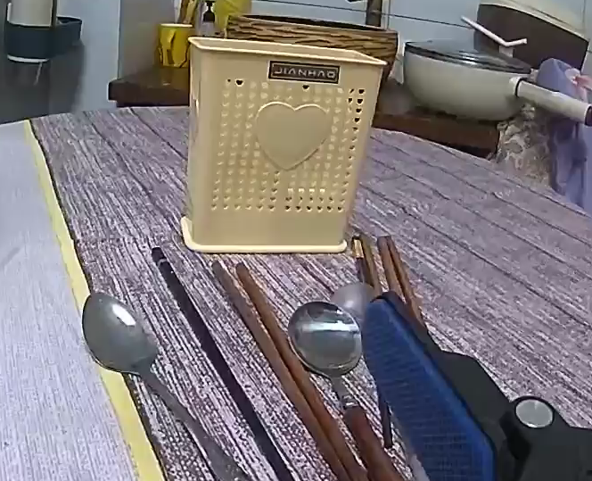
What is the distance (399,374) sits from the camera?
0.103 meters

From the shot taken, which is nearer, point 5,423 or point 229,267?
point 5,423

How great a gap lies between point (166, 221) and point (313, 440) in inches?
9.98

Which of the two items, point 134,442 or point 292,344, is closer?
point 134,442

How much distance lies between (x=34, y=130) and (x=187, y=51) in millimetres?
734

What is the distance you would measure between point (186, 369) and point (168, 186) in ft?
0.907

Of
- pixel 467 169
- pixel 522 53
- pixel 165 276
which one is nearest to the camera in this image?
pixel 165 276

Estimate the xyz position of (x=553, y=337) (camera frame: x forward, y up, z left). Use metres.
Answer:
(0.363, -0.075, -0.190)

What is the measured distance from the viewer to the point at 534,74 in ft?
3.520

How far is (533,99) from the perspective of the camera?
93.4 centimetres

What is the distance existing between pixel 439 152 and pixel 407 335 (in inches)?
28.68

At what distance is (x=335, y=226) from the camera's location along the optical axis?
439 mm

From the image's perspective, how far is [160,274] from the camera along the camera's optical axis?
0.369 meters

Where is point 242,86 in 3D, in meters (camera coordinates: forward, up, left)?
(0.361, 0.104, 0.035)

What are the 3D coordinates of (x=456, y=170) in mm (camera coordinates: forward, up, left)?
(715, 86, -219)

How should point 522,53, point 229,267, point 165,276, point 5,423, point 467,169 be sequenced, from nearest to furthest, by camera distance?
1. point 5,423
2. point 165,276
3. point 229,267
4. point 467,169
5. point 522,53

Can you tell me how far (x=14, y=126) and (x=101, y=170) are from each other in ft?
0.609

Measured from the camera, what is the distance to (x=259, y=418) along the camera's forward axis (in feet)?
0.862

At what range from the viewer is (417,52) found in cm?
102.9

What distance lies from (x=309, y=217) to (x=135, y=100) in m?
0.728

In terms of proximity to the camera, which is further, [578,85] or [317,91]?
[578,85]

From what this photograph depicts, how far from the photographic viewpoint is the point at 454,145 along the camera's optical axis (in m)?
1.038

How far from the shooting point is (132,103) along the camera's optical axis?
1.046 meters
